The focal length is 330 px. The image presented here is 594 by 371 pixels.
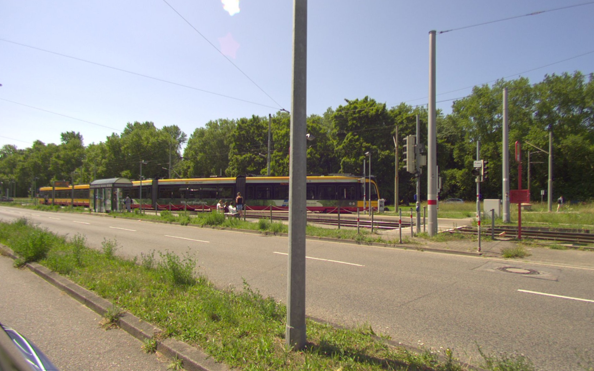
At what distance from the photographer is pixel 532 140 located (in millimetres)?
53862

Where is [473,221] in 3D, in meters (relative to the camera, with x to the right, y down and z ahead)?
(10.65, 2.10, 19.99)

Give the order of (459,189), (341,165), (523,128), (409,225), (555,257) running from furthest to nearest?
(459,189)
(523,128)
(341,165)
(409,225)
(555,257)

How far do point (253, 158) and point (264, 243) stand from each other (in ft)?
147

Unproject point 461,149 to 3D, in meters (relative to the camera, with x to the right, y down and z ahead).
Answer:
(32.02, -6.75, 64.68)

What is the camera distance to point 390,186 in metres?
46.4

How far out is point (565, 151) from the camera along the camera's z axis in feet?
183

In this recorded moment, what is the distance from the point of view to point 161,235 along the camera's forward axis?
13874mm

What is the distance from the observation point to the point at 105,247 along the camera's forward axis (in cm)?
1010

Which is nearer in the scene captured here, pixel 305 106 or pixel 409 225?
pixel 305 106

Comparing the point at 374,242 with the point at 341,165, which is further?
the point at 341,165

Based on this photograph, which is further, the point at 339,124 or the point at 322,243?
the point at 339,124

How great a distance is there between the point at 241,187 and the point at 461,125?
2050 inches

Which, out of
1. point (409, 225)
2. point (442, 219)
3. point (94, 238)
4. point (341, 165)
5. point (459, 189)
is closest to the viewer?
point (94, 238)

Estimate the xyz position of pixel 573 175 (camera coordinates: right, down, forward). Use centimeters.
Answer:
(4822, -168, 5783)

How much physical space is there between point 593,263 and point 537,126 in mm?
63577

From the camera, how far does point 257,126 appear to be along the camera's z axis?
57944 millimetres

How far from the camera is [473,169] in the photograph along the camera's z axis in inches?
719

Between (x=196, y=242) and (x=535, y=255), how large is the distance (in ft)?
33.6

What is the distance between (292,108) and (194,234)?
13068mm

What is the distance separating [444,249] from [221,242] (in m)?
7.39

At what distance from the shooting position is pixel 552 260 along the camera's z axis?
26.9 ft

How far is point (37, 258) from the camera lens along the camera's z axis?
283 inches
